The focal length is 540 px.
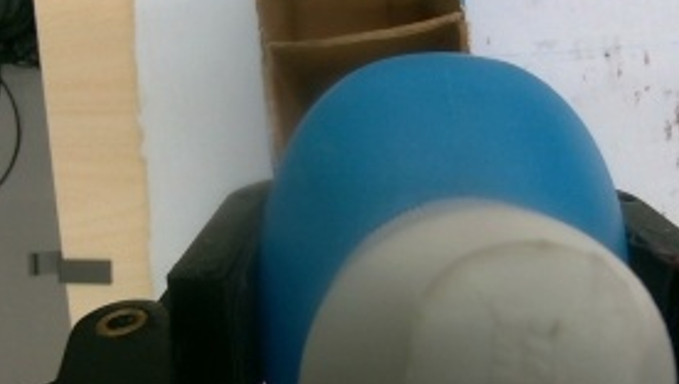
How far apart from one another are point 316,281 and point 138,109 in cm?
40.4

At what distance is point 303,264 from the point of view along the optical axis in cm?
7.7

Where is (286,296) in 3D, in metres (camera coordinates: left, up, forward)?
(0.008, -0.015, 0.079)

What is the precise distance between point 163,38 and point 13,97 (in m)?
0.878

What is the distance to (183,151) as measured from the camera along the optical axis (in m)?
0.435

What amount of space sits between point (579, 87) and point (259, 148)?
0.836ft

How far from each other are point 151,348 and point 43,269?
0.473 metres

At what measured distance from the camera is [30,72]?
1.118 metres

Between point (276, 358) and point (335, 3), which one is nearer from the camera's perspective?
point (276, 358)

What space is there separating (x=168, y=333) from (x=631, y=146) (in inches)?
16.47

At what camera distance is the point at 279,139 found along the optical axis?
262mm

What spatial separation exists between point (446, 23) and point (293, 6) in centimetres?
17.6

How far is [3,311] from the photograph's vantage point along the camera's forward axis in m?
1.168

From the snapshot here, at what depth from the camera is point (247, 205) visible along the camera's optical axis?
9.8 cm

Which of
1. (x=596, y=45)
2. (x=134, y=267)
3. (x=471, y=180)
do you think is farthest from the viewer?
(x=134, y=267)

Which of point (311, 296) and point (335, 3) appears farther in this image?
point (335, 3)

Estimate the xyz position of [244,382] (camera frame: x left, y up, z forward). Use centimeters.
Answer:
(1.4, -2.8, 7.9)

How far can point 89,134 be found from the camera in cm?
44.8

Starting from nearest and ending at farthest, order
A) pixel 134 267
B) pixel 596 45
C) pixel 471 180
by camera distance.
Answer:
pixel 471 180
pixel 596 45
pixel 134 267

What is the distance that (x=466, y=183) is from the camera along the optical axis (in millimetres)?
71

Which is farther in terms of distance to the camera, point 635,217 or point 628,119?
point 628,119

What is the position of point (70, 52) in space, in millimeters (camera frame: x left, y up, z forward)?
(217, 113, 444)

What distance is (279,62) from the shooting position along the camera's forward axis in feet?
0.886
